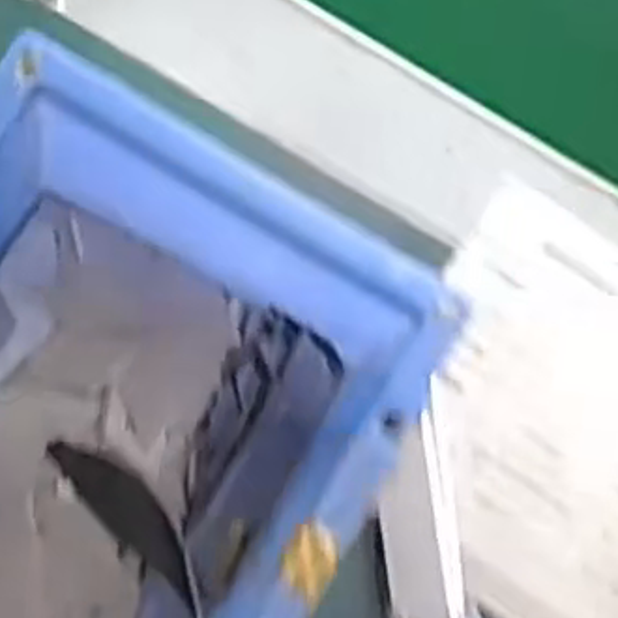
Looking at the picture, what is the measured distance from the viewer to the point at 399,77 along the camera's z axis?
361 mm

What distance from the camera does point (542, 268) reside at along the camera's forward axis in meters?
0.36

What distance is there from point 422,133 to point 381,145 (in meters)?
0.01

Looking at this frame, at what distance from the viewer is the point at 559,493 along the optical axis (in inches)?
13.60

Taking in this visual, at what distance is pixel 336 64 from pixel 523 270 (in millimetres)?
80

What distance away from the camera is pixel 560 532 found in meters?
0.34

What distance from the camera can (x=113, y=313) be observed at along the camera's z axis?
1.056ft

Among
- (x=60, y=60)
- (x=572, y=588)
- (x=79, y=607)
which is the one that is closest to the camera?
(x=60, y=60)

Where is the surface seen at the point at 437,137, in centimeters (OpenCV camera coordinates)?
(3.6, -4.8, 35.9)

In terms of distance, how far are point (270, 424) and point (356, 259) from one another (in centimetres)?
6.7

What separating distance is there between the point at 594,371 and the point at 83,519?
0.15 m

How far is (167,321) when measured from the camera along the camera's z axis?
12.71 inches

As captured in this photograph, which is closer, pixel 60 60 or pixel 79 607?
pixel 60 60

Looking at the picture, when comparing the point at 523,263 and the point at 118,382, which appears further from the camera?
the point at 523,263

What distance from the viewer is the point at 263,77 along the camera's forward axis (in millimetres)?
356

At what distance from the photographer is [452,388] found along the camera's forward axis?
1.131ft

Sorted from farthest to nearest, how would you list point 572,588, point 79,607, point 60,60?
point 572,588, point 79,607, point 60,60

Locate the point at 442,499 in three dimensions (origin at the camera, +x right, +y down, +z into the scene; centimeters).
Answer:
(3.8, 5.3, 33.7)

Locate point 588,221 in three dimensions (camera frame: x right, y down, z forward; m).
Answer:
(0.080, -0.024, 0.363)

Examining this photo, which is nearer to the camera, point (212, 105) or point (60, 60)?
point (60, 60)

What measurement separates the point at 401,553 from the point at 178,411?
0.241 ft

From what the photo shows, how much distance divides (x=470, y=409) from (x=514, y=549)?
41 mm

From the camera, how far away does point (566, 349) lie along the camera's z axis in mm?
353
